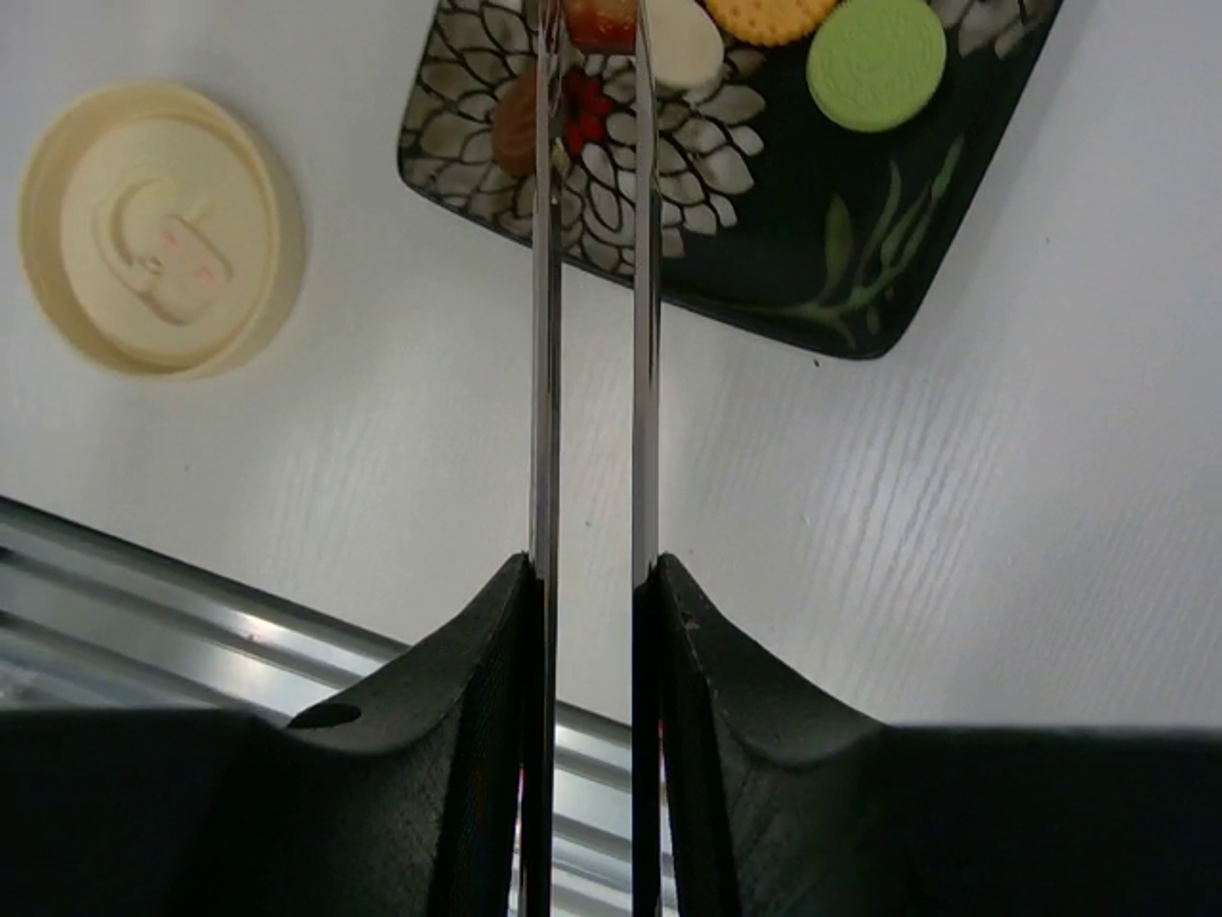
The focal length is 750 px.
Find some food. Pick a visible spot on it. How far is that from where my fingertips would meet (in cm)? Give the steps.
Where the fingertips would meet: at (592, 566), depth ≈ 14.9 cm
Food: at (516, 109), depth ≈ 27.0 cm
Forward = object depth - fingertip depth = 27.0 - 14.9 = 12.1 cm
Right of the fingertips ≈ -3.1 cm
Down from the fingertips ≈ -14.9 cm
Distance = √(forward² + right² + down²) = √(12.1² + (-3.1)² + (-14.9)²) = 19.4 cm
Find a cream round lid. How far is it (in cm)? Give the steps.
Position in the image: (163, 253)
Edges: (162, 85), (162, 373)
Span in pixels = 373 - 85 = 288 px
True span ≈ 11.3 cm
Distance from the camera = focal length · true span / span in pixels = 750 · 11.3 / 288 = 29.4 cm
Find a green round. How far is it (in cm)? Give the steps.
Position in the image: (875, 65)
Edges: (808, 66), (944, 66)
Span in pixels = 944 - 808 = 136 px
True span ≈ 4.4 cm
Distance from the camera = focal length · true span / span in pixels = 750 · 4.4 / 136 = 24.3 cm
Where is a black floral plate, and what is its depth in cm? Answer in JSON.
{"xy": [808, 230], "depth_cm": 26.3}
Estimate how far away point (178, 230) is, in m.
0.30
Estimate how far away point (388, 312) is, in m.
0.30
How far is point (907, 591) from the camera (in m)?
0.28
